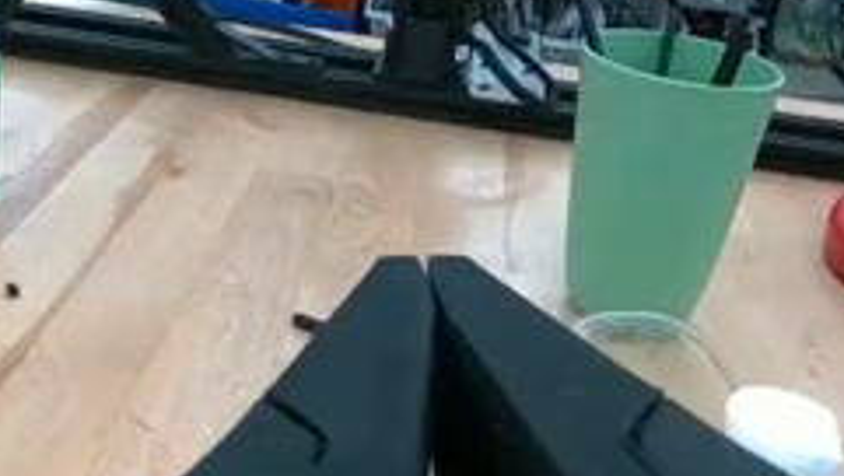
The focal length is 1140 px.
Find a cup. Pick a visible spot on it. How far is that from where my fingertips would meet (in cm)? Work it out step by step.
Where the fingertips would meet: at (419, 305), depth ≈ 10.9 cm
Cup: at (667, 124), depth ≈ 47.1 cm
Forward = object depth − fingertip depth = 47.1 − 10.9 = 36.2 cm
Right of the fingertips ≈ 13.8 cm
Down from the fingertips ≈ -1.3 cm
Total distance = √(forward² + right² + down²) = √(36.2² + 13.8² + (-1.3)²) = 38.8 cm
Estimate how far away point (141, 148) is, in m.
0.658
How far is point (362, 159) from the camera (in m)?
0.683
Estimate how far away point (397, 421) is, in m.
0.071
